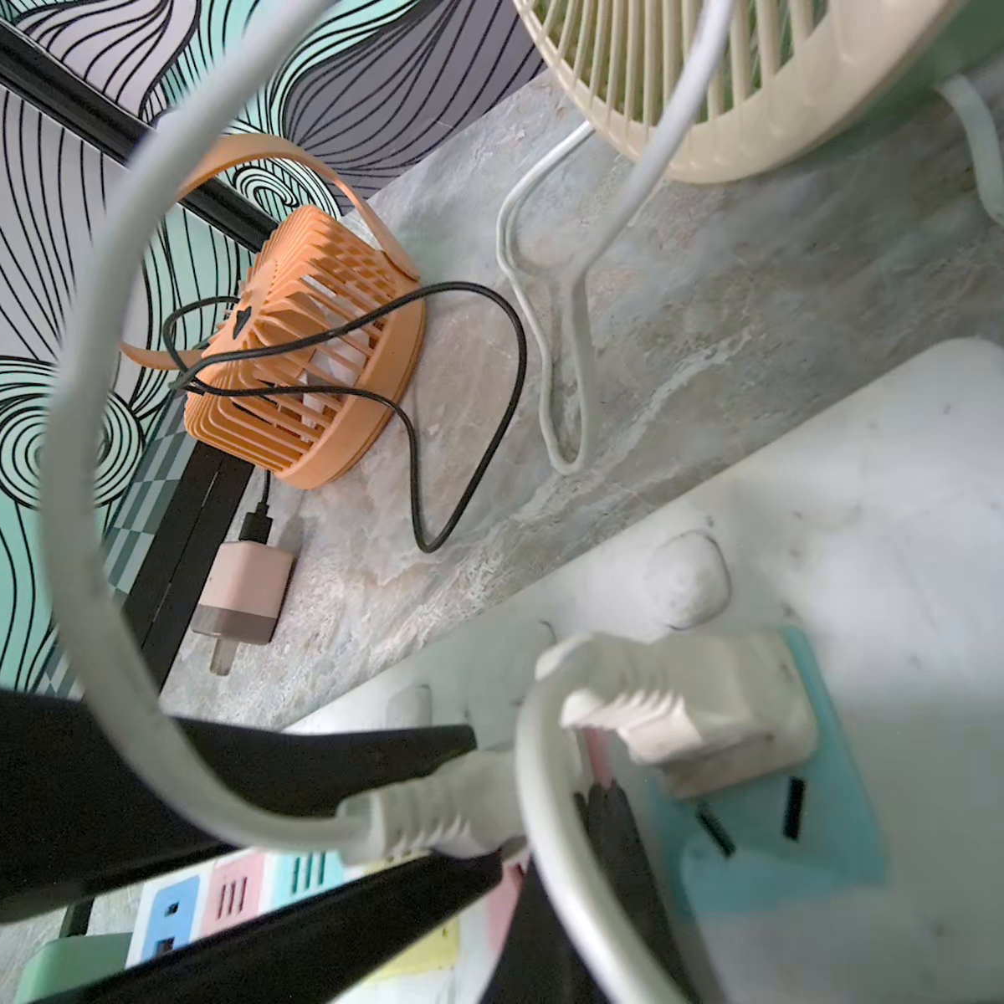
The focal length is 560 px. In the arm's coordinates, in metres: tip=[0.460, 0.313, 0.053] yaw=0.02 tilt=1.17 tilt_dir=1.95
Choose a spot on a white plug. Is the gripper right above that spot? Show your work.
White plug: at (732, 729)
Spot straight below the gripper: (702, 833)
Offset right in the image ≈ 0.028 m
Offset up in the image ≈ 0.009 m
Image right, in the arm's axes = (cos(yaw), sin(yaw)) = (cos(0.02), sin(0.02)) = (1.000, 0.020)
Image up, in the arm's axes = (-sin(yaw), cos(yaw)) = (-0.020, 1.000)
Move = offset right * image right + offset up * image up = 0.028 * (1.000, 0.020) + 0.009 * (-0.020, 1.000) = (0.028, 0.010) m
Target = tip + move = (0.460, 0.313) + (0.028, 0.010) = (0.488, 0.323) m
Length of the move = sqrt(0.028^2 + 0.010^2) = 0.030 m
Lined up (within 0.02 m)? 0.030 >= 0.02, so no
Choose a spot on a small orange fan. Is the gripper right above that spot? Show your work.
Small orange fan: at (320, 277)
Spot straight below the gripper: (702, 833)
Offset right in the image ≈ -0.138 m
Offset up in the image ≈ 0.215 m
Image right, in the arm's axes = (cos(yaw), sin(yaw)) = (cos(0.02), sin(0.02)) = (1.000, 0.020)
Image up, in the arm's axes = (-sin(yaw), cos(yaw)) = (-0.020, 1.000)
Move = offset right * image right + offset up * image up = -0.138 * (1.000, 0.020) + 0.215 * (-0.020, 1.000) = (-0.142, 0.212) m
Target = tip + move = (0.460, 0.313) + (-0.142, 0.212) = (0.318, 0.525) m
Length of the move = sqrt((-0.142)^2 + 0.212^2) = 0.255 m
Lined up (within 0.02 m)? 0.255 >= 0.02, so no
